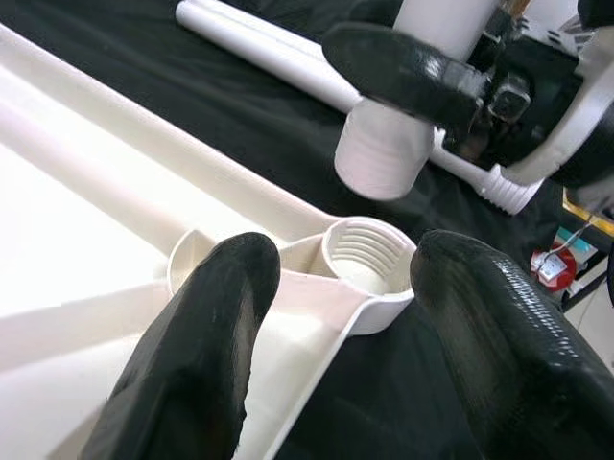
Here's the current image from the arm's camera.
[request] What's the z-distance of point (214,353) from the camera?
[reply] 6.1 cm
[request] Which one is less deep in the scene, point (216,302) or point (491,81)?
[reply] Point (216,302)
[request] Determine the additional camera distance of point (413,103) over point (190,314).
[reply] 8.0 cm
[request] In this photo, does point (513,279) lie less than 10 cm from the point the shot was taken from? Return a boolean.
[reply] True
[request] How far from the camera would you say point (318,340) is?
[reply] 16.4 cm
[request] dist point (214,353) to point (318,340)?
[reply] 10.9 cm
